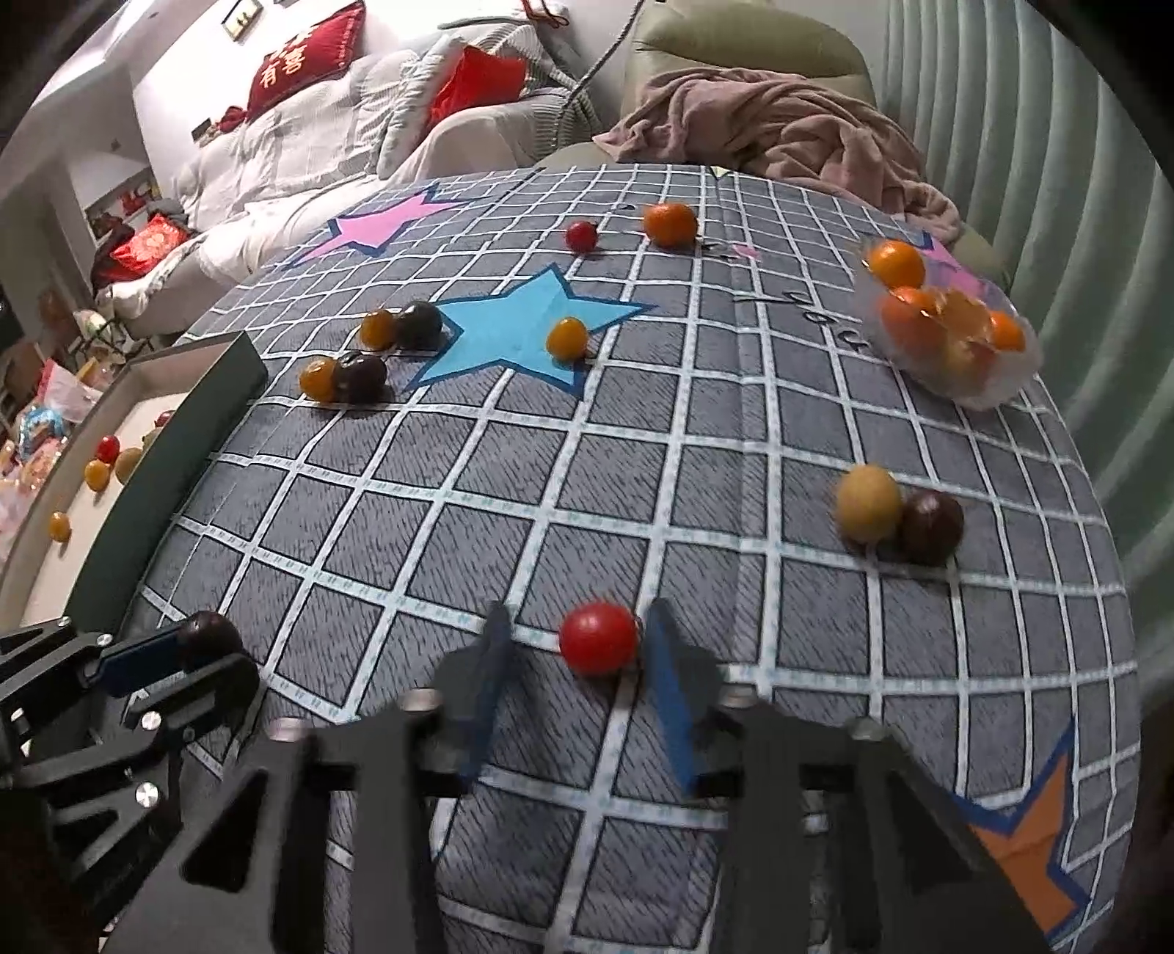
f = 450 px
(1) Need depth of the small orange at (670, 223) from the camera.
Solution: 25.5cm
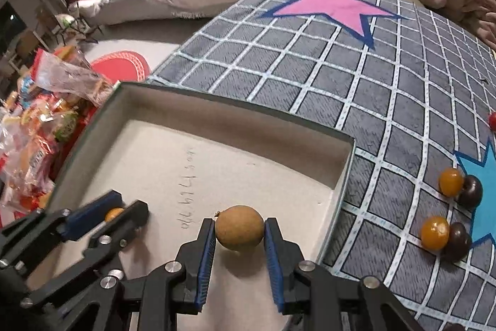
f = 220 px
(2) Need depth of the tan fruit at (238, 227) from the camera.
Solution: 10.7cm
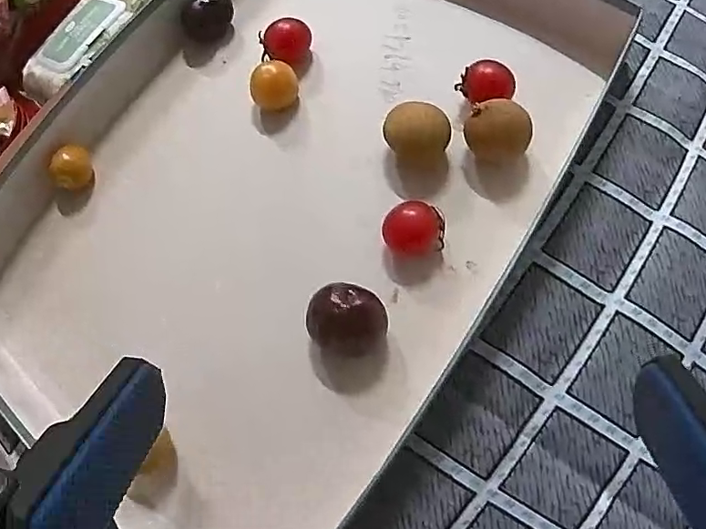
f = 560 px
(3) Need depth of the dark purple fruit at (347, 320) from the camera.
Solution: 18.4cm
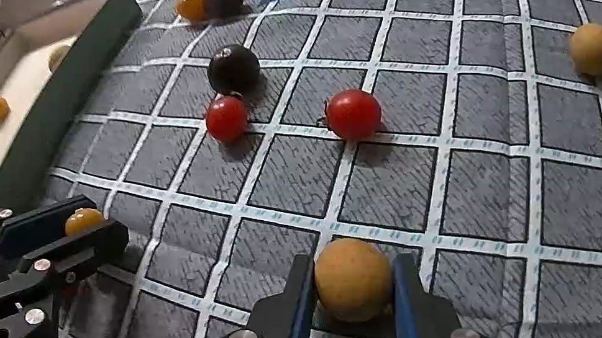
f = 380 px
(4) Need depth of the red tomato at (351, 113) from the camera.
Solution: 15.0cm
